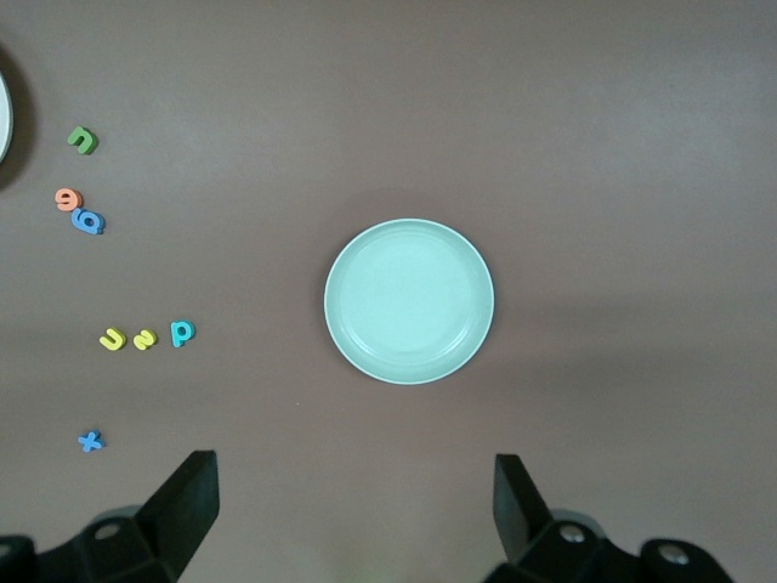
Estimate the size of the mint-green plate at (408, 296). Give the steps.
True size ≈ 19.8 cm
Edges: (324, 301), (493, 301)
Size in pixels = 493 - 324 = 169 px
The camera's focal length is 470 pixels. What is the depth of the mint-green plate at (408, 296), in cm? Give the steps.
Distance = focal length × true size / size in pixels = 470 × 19.8 / 169 = 55.1 cm
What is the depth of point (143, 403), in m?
0.60
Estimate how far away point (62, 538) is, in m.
0.63
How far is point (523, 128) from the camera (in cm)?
53.8
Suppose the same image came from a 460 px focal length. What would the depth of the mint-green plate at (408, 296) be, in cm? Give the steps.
Distance = focal length × true size / size in pixels = 460 × 19.8 / 169 = 53.9 cm
